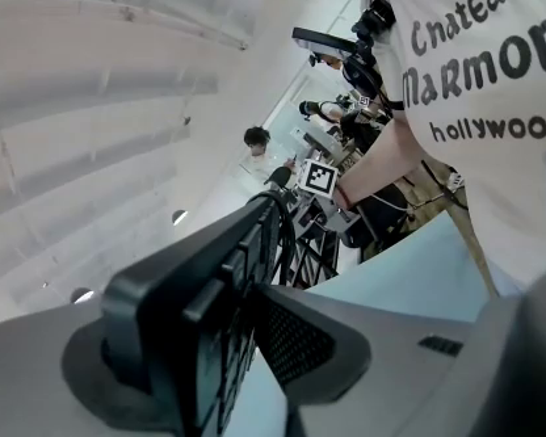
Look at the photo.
Taking 10 metres as the threshold, is the surface at (198, 116) beyond it from the camera?
(1) Yes
(2) No
(2) No

Distance of the surface at (282, 55) from the lens?
(1) 2.32 metres
(2) 3.89 metres
(2) 3.89 metres

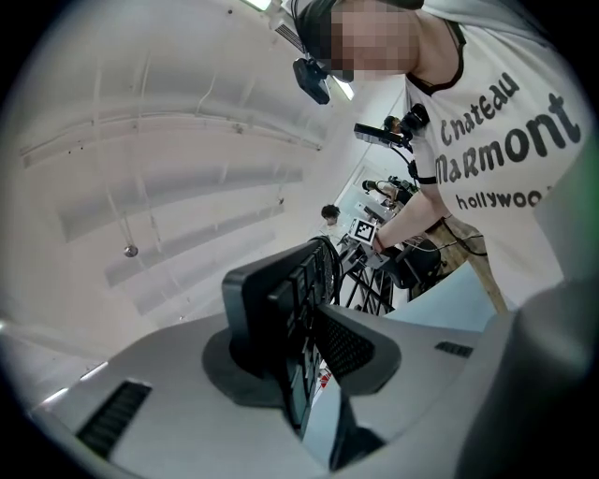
Taking 1.7 metres as the threshold, is the surface at (261, 179) beyond it from the camera?
(1) No
(2) Yes
(2) Yes

Distance of the surface at (297, 122) from the lens?
(1) 2.90 metres
(2) 1.55 metres
(1) 2.90 metres

